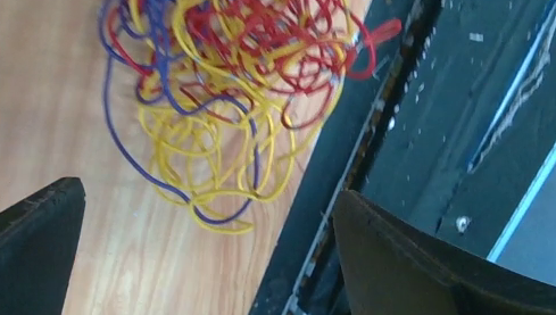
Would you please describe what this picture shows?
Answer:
A tangle of red, yellow and blue strands lies on a light wooden surface beside a dark area with a long edge, with two black gripper fingers at the sides of the view.
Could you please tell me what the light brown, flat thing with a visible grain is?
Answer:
It is a wooden surface, such as a board or tabletop.
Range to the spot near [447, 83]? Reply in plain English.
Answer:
Somewhere near 27.1 cm.
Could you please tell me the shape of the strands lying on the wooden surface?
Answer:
Long, thin and curvy
